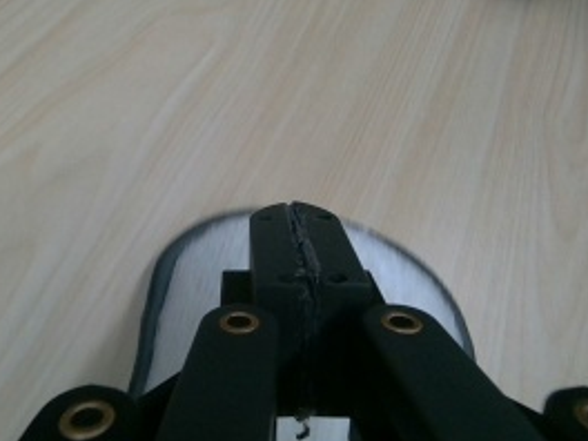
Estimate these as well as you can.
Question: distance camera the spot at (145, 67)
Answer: 19.2 centimeters

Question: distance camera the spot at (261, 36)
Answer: 21.4 centimeters

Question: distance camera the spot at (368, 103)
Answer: 20.9 centimeters

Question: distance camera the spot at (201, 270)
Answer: 15.4 centimeters

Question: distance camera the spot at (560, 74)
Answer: 24.4 centimeters

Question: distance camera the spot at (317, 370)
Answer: 8.1 centimeters

